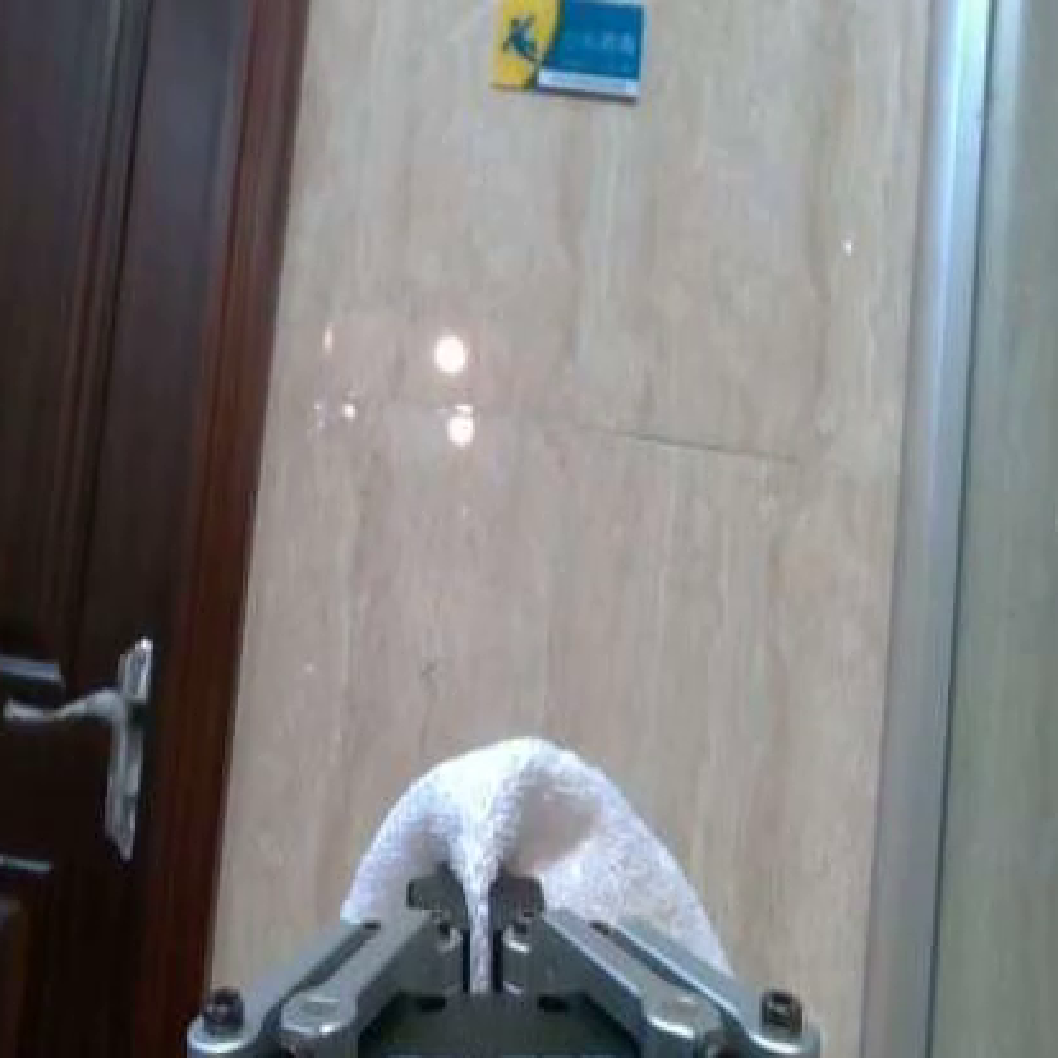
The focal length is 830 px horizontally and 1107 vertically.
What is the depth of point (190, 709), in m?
0.64
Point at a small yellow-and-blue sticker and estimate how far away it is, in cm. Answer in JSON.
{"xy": [537, 52], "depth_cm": 66.4}
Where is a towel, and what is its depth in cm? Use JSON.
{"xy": [520, 806], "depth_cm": 22.9}
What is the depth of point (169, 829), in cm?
63.5
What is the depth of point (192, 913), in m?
0.63
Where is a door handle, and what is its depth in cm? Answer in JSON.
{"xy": [123, 704], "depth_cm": 75.4}
